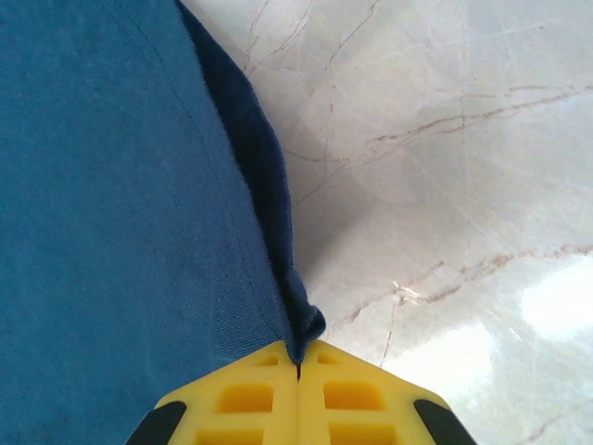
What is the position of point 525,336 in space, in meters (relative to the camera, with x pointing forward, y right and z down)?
(0.113, 0.073, 0.035)

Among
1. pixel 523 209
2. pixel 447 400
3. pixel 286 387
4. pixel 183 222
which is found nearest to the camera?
pixel 286 387

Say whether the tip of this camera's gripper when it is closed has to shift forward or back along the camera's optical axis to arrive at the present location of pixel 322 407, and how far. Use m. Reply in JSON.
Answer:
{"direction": "back", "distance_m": 0.031}

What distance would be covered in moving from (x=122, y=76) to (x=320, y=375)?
0.461 ft

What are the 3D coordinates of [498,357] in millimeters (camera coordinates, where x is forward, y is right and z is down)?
(118, 67, 44)

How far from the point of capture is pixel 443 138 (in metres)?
0.110

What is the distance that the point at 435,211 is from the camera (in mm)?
115

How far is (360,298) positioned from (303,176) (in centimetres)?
4.8

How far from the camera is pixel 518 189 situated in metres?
0.106

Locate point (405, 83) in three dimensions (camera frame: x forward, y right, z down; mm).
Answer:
(111, 35, -43)

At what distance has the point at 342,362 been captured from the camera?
0.078 meters

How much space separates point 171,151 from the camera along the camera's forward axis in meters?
0.147

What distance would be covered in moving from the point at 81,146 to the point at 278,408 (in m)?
0.157

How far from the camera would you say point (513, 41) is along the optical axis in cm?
9.9

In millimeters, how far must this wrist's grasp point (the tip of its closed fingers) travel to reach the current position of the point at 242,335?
52

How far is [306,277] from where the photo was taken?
0.137 m

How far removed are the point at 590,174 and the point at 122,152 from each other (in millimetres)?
167

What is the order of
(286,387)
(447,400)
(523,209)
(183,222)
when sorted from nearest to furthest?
(286,387), (523,209), (447,400), (183,222)

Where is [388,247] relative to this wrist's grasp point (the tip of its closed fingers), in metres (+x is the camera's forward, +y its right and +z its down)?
(0.031, 0.031, -0.027)

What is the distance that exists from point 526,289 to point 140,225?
0.490ft

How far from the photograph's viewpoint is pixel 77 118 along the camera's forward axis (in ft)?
0.536

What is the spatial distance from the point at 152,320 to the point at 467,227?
140 mm

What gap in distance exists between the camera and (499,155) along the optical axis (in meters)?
0.106

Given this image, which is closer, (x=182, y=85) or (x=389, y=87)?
(x=389, y=87)

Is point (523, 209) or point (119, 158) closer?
point (523, 209)

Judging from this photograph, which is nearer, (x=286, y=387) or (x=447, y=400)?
(x=286, y=387)

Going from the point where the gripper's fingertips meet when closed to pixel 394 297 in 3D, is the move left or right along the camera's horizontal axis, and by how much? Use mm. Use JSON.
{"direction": "right", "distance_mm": 34}
